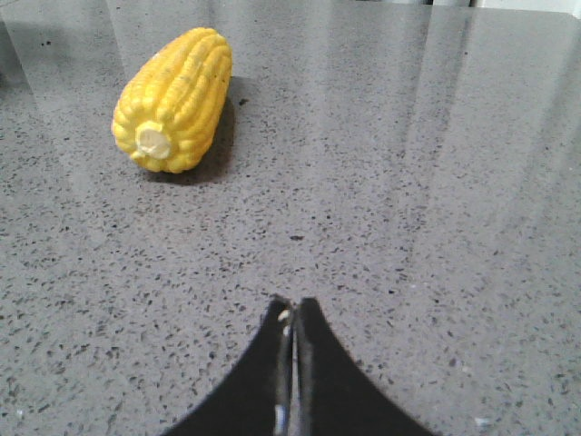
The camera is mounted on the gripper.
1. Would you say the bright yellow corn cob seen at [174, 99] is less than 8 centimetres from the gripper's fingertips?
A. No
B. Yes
A. No
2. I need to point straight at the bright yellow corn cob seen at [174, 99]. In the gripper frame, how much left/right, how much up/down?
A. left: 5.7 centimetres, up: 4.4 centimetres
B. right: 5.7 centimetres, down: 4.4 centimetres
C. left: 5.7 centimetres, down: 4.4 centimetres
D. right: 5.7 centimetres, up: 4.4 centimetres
A. left: 5.7 centimetres, up: 4.4 centimetres
